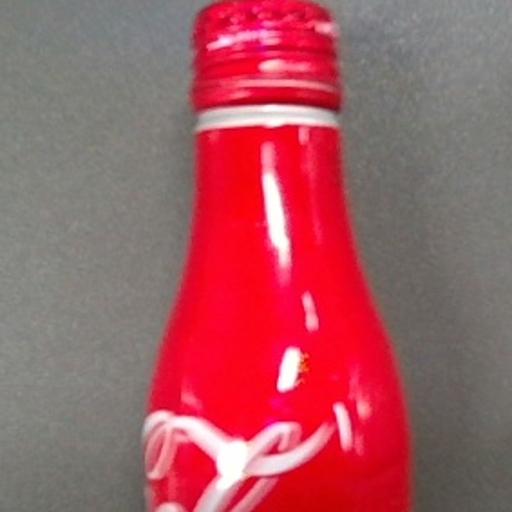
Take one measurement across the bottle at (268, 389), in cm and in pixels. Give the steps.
Physical size ≈ 4.4 cm
Edge pixels: (150, 394), (398, 384)
Size in the image = √((398 - 150)² + (394 - 384)²) = 248 px
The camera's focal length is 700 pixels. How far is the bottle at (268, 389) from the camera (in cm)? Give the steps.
Distance from the camera = focal length · physical size / size in the image = 700 · 4.4 / 248 = 12.4 cm
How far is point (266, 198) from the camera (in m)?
0.117
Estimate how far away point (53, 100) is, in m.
0.151
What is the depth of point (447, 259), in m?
0.157
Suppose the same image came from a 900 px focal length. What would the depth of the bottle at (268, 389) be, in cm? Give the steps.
Distance from the camera = focal length · physical size / size in the image = 900 · 4.4 / 248 = 16.0 cm
